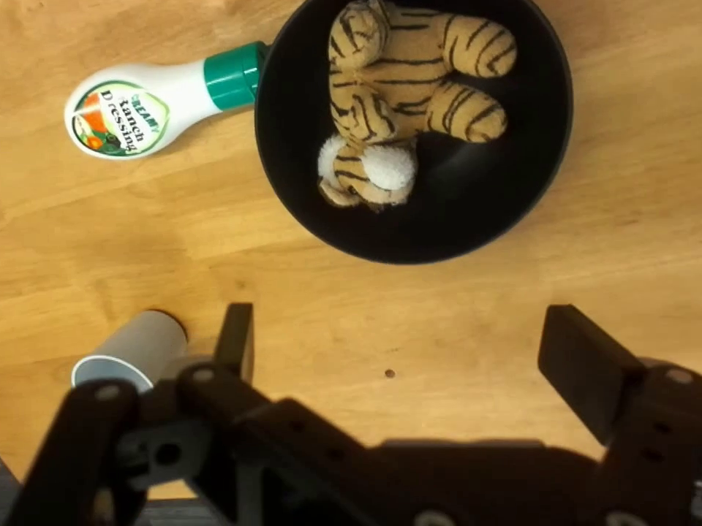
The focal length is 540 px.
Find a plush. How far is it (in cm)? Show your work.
Position in the image: (403, 81)
Endpoints: (330, 101), (506, 116)
Apparent span = √((506 - 330)² + (116 - 101)²) = 177 px
Real span ≈ 9.6 cm
Distance from the camera = focal length · real span / apparent span = 540 · 9.6 / 177 = 29.3 cm
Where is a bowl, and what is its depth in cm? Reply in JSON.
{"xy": [454, 220], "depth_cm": 34.3}
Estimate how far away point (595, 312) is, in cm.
39.3
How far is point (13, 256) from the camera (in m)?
0.503
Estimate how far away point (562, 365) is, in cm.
14.7
